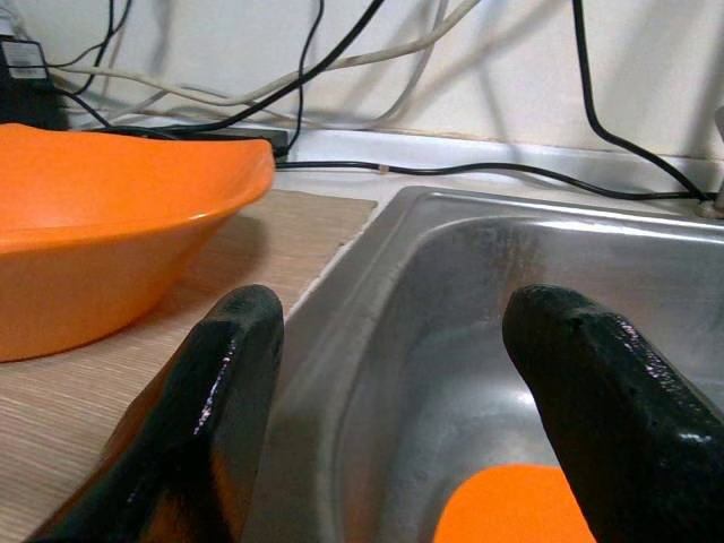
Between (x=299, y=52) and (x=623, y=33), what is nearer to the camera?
(x=623, y=33)

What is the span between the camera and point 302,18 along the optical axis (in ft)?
1.444

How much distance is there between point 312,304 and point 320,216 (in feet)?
0.421

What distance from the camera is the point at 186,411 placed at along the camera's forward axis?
0.199 feet

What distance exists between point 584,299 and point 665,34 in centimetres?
41.1

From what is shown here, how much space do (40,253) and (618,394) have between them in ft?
0.406

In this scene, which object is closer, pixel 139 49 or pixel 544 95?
pixel 544 95

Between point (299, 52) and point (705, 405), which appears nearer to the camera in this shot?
point (705, 405)

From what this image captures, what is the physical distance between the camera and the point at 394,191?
398mm

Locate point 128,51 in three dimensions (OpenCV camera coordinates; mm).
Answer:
(-256, -237, 505)

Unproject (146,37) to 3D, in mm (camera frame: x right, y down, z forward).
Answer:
(-230, -245, 493)

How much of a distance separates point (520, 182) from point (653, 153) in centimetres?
10.8

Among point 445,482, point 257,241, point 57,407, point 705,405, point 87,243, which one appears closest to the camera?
point 705,405

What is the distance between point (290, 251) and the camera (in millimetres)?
263

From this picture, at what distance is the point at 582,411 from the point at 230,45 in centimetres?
49.8

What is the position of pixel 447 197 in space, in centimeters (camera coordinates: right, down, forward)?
(7.4, -5.6, 38.1)

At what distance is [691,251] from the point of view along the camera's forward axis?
335mm

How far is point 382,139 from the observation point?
18.31 inches

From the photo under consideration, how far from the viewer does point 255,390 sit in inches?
3.08

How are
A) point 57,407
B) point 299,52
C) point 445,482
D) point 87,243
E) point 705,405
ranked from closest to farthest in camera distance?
1. point 705,405
2. point 87,243
3. point 57,407
4. point 445,482
5. point 299,52

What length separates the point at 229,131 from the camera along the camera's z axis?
1.516 feet

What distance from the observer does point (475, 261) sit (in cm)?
34.6

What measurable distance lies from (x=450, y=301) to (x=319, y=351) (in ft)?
0.618
